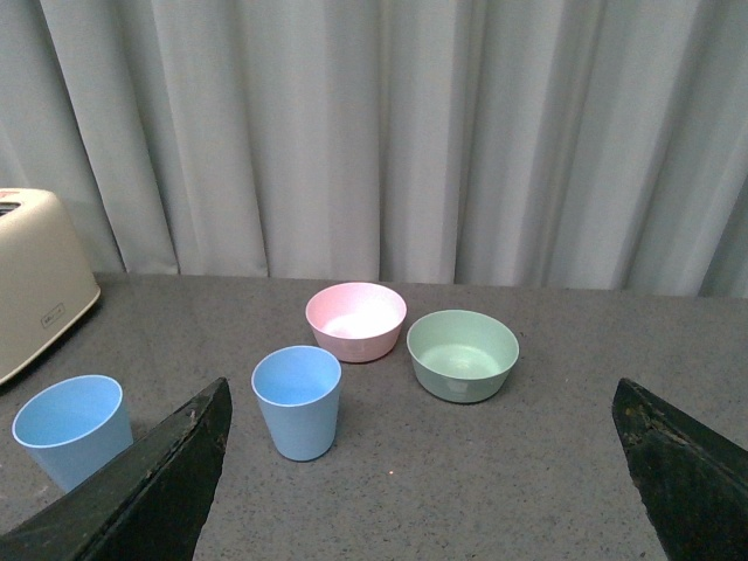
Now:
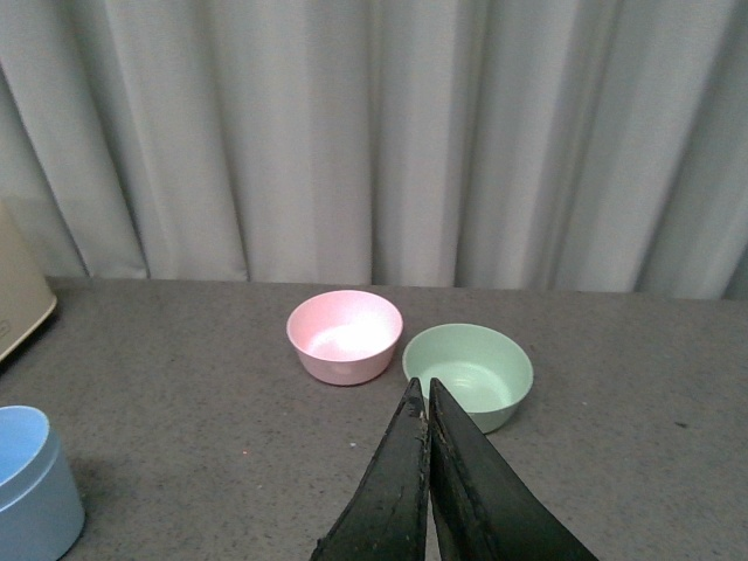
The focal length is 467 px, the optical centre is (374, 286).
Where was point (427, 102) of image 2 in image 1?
[429, 118]
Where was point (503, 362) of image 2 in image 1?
[494, 343]
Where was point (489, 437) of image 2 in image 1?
[481, 405]
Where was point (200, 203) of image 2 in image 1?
[228, 206]
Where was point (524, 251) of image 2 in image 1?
[517, 251]
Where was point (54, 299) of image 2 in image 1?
[98, 290]
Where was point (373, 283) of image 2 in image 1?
[381, 280]
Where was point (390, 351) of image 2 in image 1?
[396, 332]
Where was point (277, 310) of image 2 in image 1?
[295, 301]
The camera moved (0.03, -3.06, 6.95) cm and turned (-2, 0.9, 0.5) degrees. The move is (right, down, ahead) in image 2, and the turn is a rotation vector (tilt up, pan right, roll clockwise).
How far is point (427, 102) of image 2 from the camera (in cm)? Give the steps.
Same point in image 1: (429, 118)
Lens distortion: small
Without the rotation = (429, 118) rotated by (2, -0.9, -0.5) degrees = (421, 99)
Parallax in x = 421 − 427 = -6 px, too small to triangulate
Estimated depth ≈ 51.5 cm
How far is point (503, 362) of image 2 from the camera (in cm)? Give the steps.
Same point in image 1: (494, 343)
Lens distortion: small
Without the rotation = (494, 343) rotated by (2, -0.9, -0.5) degrees = (486, 325)
Parallax in y = 325 − 362 = -37 px
Pixels from centre = 325 − 286 = 39 px
Depth = (focal length × move down − pixels from centre × move ahead) ÷ parallax = (467 × (-3.06) − 39 × 6.95) ÷ (-37) = (-1429.02 − 271.05) ÷ (-37) = -1700.07 ÷ (-37) = 45.9 cm
